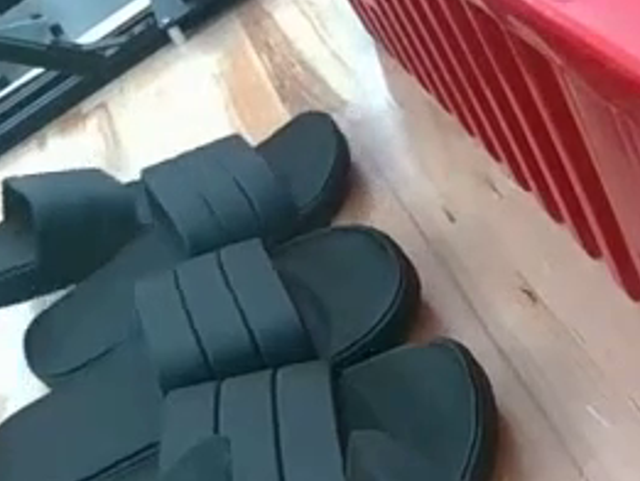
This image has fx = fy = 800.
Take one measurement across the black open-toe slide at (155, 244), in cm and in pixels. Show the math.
True size ≈ 22.8 cm
Edges: (36, 317), (340, 133)
Size in the image = √((340 - 36)² + (317 - 133)²) = 355 px
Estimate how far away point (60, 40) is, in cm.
78.9
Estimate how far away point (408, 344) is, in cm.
38.5
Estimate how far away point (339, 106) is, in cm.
55.3
